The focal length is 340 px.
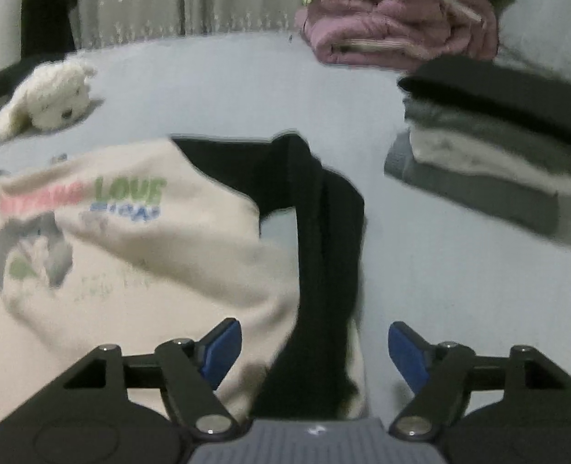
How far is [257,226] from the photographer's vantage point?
0.919ft

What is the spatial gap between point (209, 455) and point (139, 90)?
725 millimetres

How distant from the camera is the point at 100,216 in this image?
246 mm

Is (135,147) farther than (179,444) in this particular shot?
Yes

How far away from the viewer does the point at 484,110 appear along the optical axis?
0.256 metres

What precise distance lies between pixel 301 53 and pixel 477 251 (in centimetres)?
82.4

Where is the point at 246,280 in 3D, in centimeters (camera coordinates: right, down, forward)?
(-2.5, 3.1, 21.3)

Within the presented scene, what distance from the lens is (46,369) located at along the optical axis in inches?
6.56

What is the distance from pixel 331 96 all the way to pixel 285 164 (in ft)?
1.033

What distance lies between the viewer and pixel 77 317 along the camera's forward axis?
0.610 ft

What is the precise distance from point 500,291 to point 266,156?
0.813ft

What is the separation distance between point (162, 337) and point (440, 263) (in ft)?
0.697

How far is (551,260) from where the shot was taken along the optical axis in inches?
9.92

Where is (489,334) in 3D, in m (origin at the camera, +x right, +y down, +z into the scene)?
(0.141, 0.071, 0.198)

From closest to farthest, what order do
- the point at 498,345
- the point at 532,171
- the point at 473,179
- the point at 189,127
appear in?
the point at 498,345 < the point at 532,171 < the point at 473,179 < the point at 189,127

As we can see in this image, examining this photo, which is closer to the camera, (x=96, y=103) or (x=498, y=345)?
(x=498, y=345)

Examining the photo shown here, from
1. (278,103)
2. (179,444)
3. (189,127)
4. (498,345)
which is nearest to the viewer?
(179,444)

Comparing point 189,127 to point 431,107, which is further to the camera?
point 189,127

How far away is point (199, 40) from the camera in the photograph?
3.733 feet

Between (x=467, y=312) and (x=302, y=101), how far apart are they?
0.435 m

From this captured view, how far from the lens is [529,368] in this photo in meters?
0.071

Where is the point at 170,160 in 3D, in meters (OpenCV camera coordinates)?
(-0.114, -0.070, 0.317)

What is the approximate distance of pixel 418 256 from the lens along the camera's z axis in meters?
0.259
